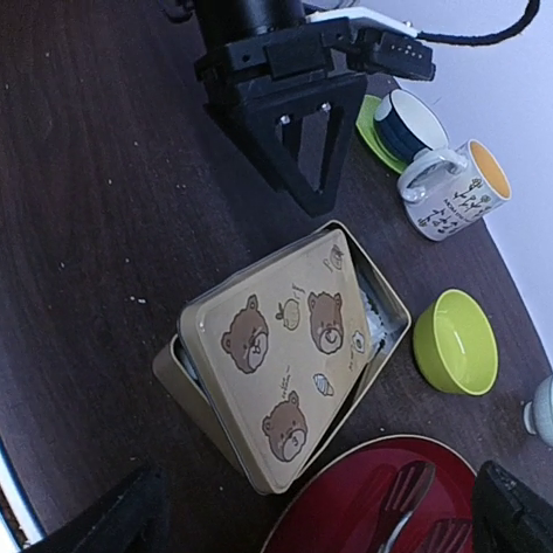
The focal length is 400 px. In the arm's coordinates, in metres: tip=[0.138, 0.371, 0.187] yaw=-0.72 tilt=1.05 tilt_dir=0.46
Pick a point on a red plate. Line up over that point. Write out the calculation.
Red plate: pixel (327, 523)
Going straight down, the gripper lands at: (167, 479)
Error right in the picture ≈ 0.126 m
Error up in the picture ≈ -0.031 m
Picture right, in the arm's axes = (cos(yaw), sin(yaw)) = (cos(-0.72), sin(-0.72)) = (0.752, -0.659)
Picture up, in the arm's axes = (-sin(yaw), cos(yaw)) = (0.659, 0.752)
Move = error right * picture right + error up * picture up = 0.126 * (0.752, -0.659) + (-0.031) * (0.659, 0.752) = (0.074, -0.106) m
Target = tip + move = (0.138, 0.371) + (0.074, -0.106) = (0.212, 0.265) m
Length of the move = sqrt(0.074^2 + (-0.106)^2) = 0.129 m
Lined up before moving (within 0.02 m)? 0.129 >= 0.02, so no
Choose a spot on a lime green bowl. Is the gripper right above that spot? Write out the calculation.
Lime green bowl: pixel (455, 351)
Going straight down, the gripper lands at: (167, 479)
Error right in the picture ≈ 0.296 m
Error up in the picture ≈ 0.139 m
Picture right, in the arm's axes = (cos(yaw), sin(yaw)) = (cos(-0.72), sin(-0.72)) = (0.752, -0.659)
Picture up, in the arm's axes = (-sin(yaw), cos(yaw)) = (0.659, 0.752)
Move = error right * picture right + error up * picture up = 0.296 * (0.752, -0.659) + 0.139 * (0.659, 0.752) = (0.314, -0.091) m
Target = tip + move = (0.138, 0.371) + (0.314, -0.091) = (0.452, 0.280) m
Length of the move = sqrt(0.314^2 + (-0.091)^2) = 0.327 m
Lined up (within 0.02 m)? 0.327 >= 0.02, so no
